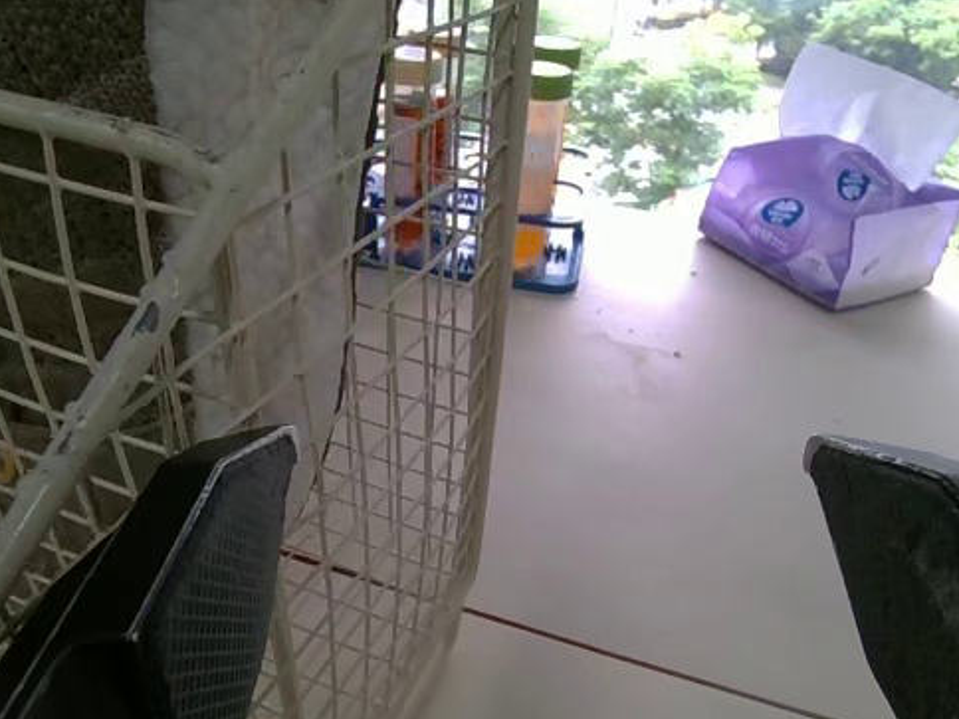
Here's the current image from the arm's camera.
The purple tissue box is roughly 0.100 m across.
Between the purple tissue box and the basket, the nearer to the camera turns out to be the basket.
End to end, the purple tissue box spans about 0.164 m.
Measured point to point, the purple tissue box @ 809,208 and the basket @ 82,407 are 0.530 m apart.
